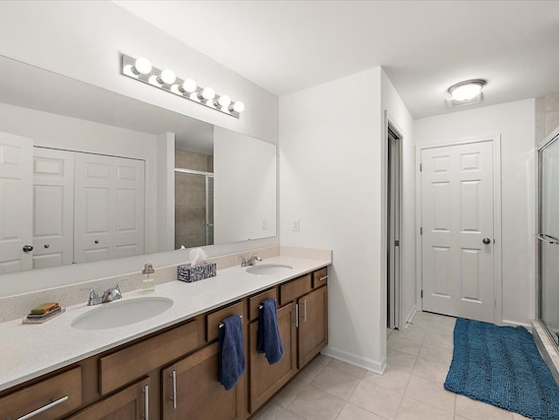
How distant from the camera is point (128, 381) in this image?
1.06m

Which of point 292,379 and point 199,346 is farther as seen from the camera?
point 292,379

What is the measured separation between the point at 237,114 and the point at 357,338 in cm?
206

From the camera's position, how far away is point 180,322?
4.06ft

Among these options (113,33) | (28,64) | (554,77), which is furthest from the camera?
(554,77)

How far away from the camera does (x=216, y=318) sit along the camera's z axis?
4.62 feet

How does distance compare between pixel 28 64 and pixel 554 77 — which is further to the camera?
pixel 554 77

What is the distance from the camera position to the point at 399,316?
2962 millimetres

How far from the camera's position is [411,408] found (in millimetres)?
1811

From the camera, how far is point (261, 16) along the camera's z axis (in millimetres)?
1643

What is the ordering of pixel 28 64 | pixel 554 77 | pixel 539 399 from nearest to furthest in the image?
pixel 28 64
pixel 539 399
pixel 554 77

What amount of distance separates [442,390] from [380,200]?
1.39m

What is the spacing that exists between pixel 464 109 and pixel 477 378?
8.76ft

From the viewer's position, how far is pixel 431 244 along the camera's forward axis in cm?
342

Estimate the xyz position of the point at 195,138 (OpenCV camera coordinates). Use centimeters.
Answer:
(-59, -50, 199)

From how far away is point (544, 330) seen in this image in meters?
2.54

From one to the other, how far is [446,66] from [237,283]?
226 cm

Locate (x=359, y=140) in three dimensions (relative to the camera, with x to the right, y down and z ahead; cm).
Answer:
(64, -56, 230)

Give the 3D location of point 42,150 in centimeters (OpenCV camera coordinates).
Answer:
(-111, -28, 133)

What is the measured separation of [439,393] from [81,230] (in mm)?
2441

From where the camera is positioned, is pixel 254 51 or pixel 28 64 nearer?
pixel 28 64

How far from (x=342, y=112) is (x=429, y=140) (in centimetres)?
164

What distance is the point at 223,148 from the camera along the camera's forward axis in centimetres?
222
